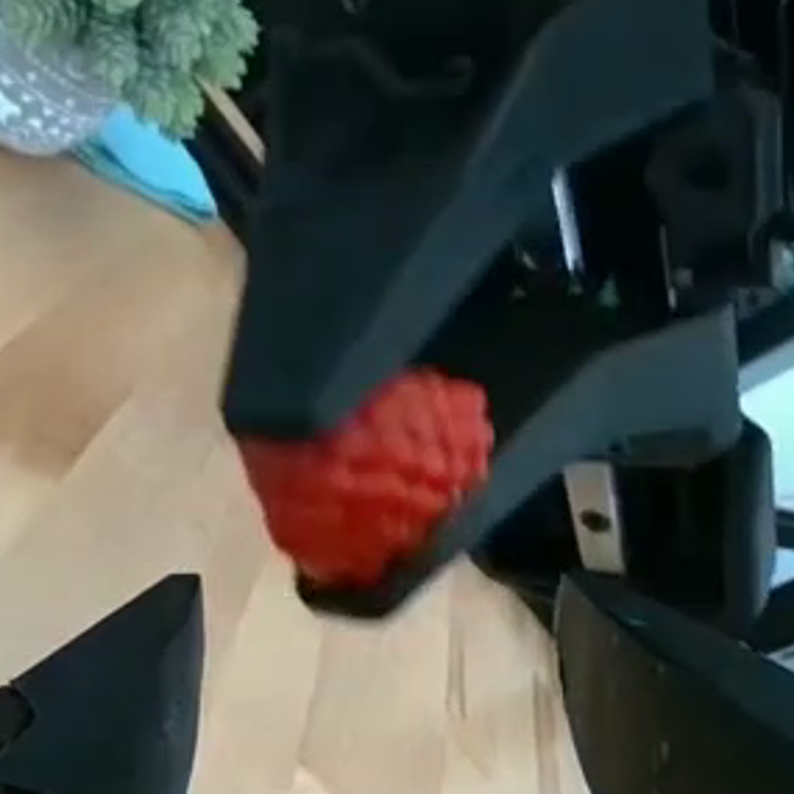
[request] How long is the red raspberry, measured along its longest visible side in cm?
[reply] 3 centimeters.
[request] What distance is the red raspberry from the camera at in cm?
[reply] 10 centimeters.
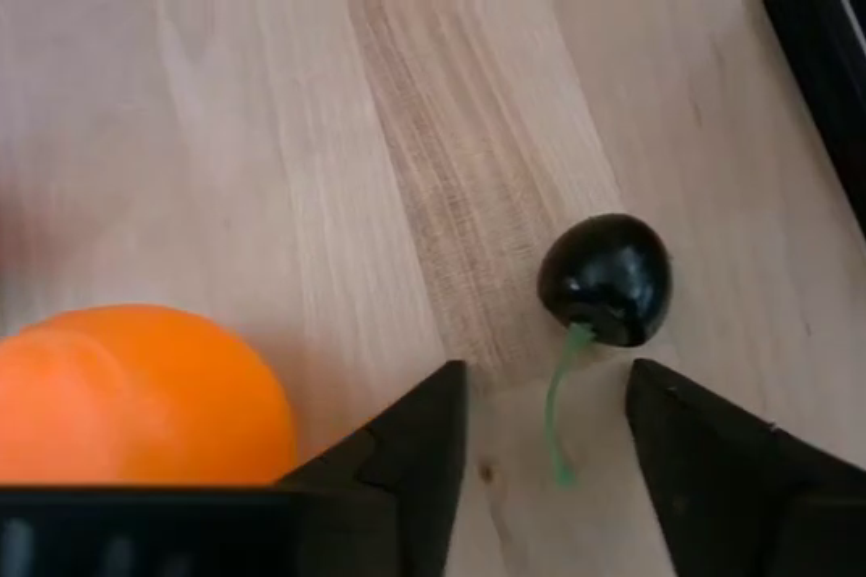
[request] What distance is the dark round fruit from the camera at in cm?
[reply] 8 centimeters.
